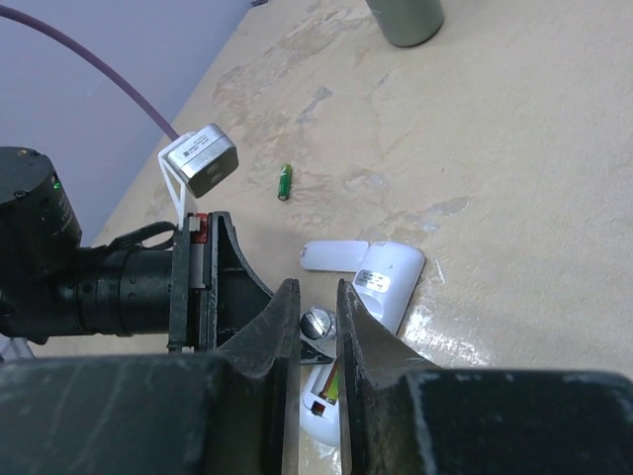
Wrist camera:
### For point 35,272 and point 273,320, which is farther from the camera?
Point 35,272.

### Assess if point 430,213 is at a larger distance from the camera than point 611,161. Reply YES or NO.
YES.

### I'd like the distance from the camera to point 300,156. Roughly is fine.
17 inches.

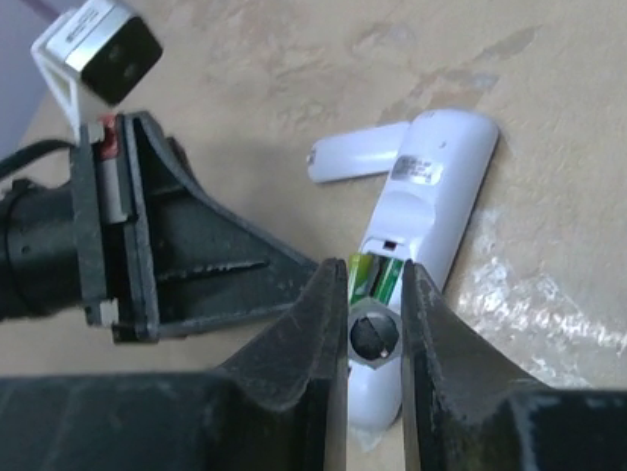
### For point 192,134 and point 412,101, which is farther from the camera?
Point 192,134.

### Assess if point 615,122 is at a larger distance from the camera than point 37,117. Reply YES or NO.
NO.

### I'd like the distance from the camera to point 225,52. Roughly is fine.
18 inches.

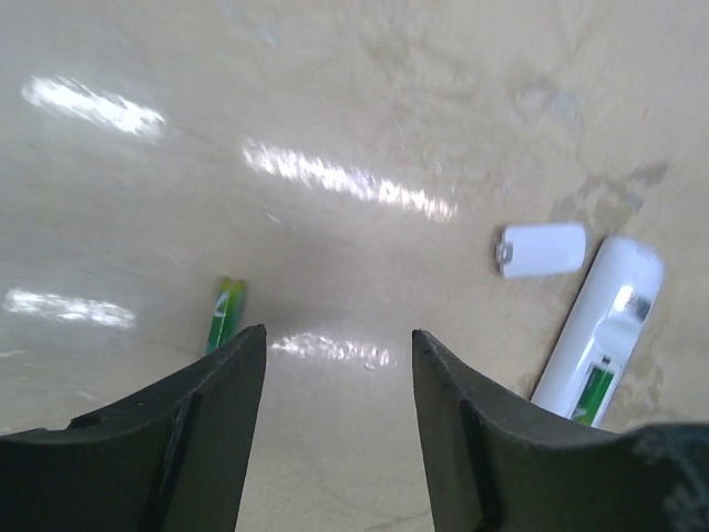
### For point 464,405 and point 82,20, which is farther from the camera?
Point 82,20.

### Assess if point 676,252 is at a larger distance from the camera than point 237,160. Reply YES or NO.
YES.

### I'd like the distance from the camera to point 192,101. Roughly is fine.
7 inches.

